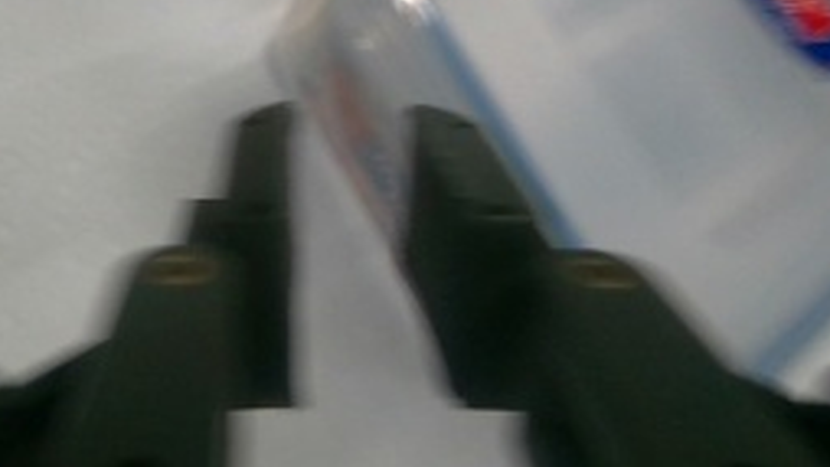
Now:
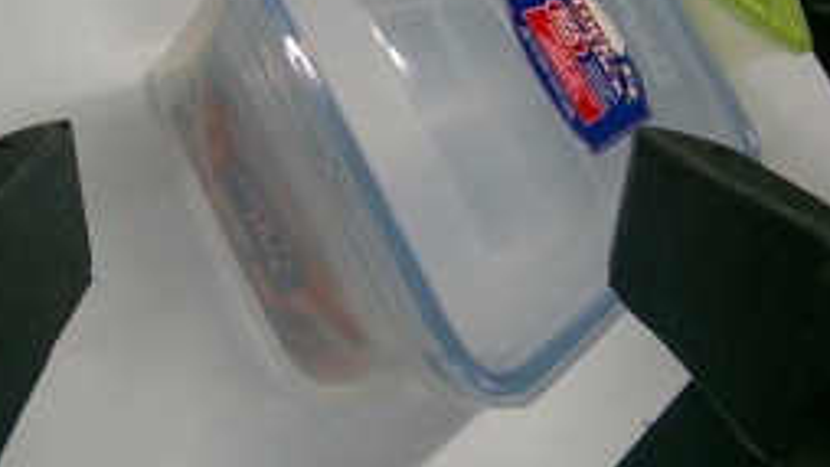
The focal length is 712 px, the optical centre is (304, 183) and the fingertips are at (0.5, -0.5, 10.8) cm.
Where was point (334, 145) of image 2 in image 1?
[465, 97]
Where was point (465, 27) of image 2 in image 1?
out of view
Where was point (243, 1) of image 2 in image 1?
out of view
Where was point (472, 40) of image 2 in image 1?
out of view
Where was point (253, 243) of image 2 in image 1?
[397, 223]
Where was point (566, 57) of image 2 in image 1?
out of view
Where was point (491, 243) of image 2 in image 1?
[671, 193]
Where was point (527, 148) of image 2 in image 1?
[723, 76]
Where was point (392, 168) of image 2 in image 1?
[534, 115]
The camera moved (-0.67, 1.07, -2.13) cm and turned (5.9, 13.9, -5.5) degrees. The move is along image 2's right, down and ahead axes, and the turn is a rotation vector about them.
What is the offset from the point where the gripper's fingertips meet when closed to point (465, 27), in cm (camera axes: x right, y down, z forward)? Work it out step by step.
In image 1: out of view, so can't triangulate
Estimated depth ≈ 17.7 cm
Right of the camera = (x - centre x) * depth / focal length = (465 - 304) * 17.7 / 712 = 4.0 cm
Down from the camera = (y - centre y) * depth / focal length = (27 - 183) * 17.7 / 712 = -3.9 cm
From the fingertips = (right, down, depth) - fingertips = (4.0, -3.9, 17.7) - (0.5, -0.5, 10.8) = (3.5, -3.4, 6.9) cm
Between the fingers? no
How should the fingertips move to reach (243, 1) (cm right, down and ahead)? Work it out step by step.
In image 1: out of view, so can't triangulate
Estimated depth ≈ 14.7 cm
Right of the camera = (x - centre x) * depth / focal length = (243 - 304) * 14.7 / 712 = -1.3 cm
Down from the camera = (y - centre y) * depth / focal length = (1 - 183) * 14.7 / 712 = -3.8 cm
From the fingertips = (right, down, depth) - fingertips = (-1.3, -3.8, 14.7) - (0.5, -0.5, 10.8) = (-1.8, -3.3, 3.9) cm
Between the fingers? no
